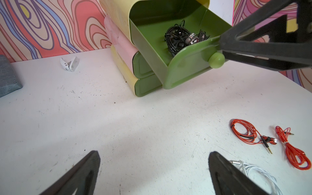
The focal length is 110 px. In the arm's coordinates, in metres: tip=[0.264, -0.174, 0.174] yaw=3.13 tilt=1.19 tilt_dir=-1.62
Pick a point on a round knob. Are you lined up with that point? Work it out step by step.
Round knob: pixel (217, 59)
Spot straight below the gripper: (149, 180)
Gap right in the picture: about 0.089 m
Gap up in the picture: about 0.118 m
Picture right, in the arm's axes = (cos(yaw), sin(yaw)) = (cos(3.13), sin(3.13)) = (-1.000, 0.012)
Picture up, in the arm's axes = (-sin(yaw), cos(yaw)) = (-0.012, -1.000)
Move = gap right * picture right + gap up * picture up = 0.089 * (-1.000, 0.012) + 0.118 * (-0.012, -1.000) = (-0.090, -0.117) m
Goal = tip + move = (0.264, -0.174) + (-0.090, -0.117) = (0.174, -0.291) m
Length of the move = sqrt((-0.090)^2 + (-0.117)^2) = 0.148 m
Lined up (within 0.02 m)? 0.148 >= 0.02, so no
